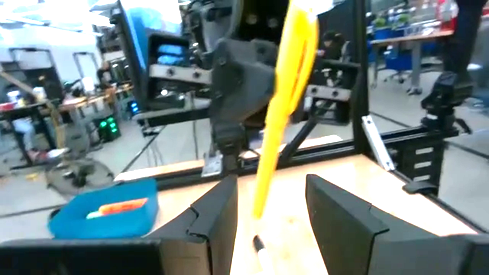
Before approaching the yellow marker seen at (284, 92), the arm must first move one centimetre to the right and three centimetres up.
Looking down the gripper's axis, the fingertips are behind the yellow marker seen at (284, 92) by four centimetres.
